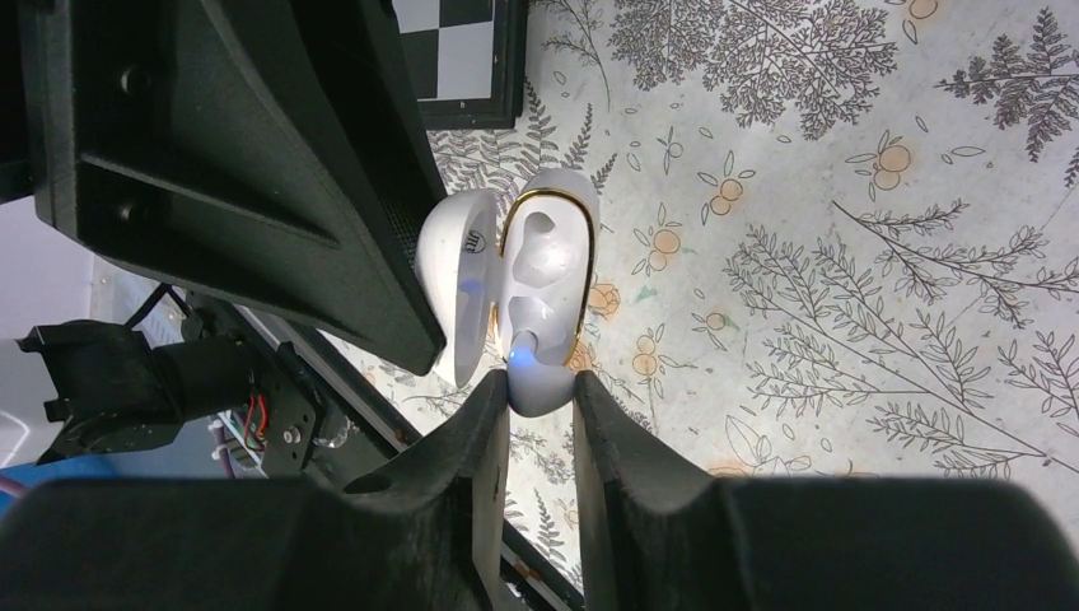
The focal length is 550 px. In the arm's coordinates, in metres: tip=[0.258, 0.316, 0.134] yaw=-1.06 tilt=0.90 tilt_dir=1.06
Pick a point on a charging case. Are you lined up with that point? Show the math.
Charging case: at (514, 280)
Where the gripper would land if lowered straight down: (696, 316)
Error right in the image ≈ -0.002 m
Error up in the image ≈ 0.027 m
Image right, in the arm's axes = (cos(yaw), sin(yaw)) = (cos(-1.06), sin(-1.06)) = (0.489, -0.872)
Image up, in the arm's axes = (-sin(yaw), cos(yaw)) = (0.872, 0.489)
Move = error right × image right + error up × image up = -0.002 × (0.489, -0.872) + 0.027 × (0.872, 0.489) = (0.023, 0.015) m
Goal = tip + move = (0.258, 0.316) + (0.023, 0.015) = (0.281, 0.331) m
Length of the move = √(0.023² + 0.015²) = 0.027 m
Lined up (within 0.02 m)? 0.027 ≥ 0.02, so no
